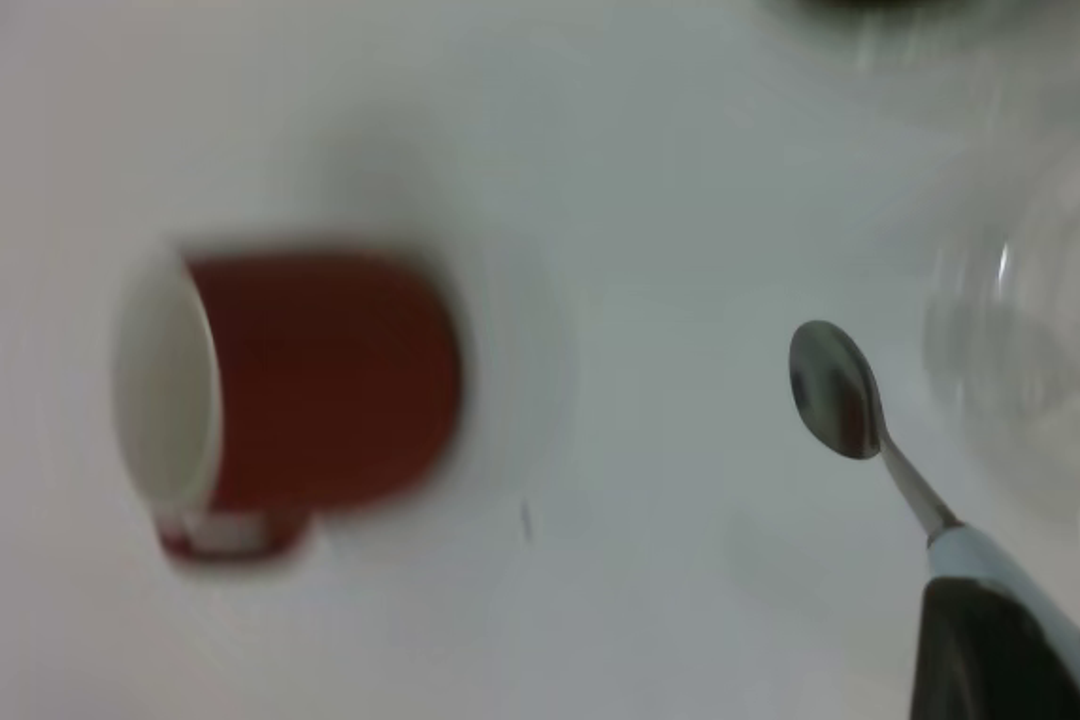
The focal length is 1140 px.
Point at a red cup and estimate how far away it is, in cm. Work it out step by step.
Pixel: (287, 381)
Edges: (115, 414), (461, 393)
Size in the image = sqrt((461 - 115)**2 + (414 - 393)**2) = 347 px
Actual size ~ 11.0 cm
Distance from the camera = focal length * actual size / size in the image = 1140 * 11.0 / 347 = 36.1 cm
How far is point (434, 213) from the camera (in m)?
0.393
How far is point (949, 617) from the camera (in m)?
0.114
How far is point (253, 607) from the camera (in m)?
0.494
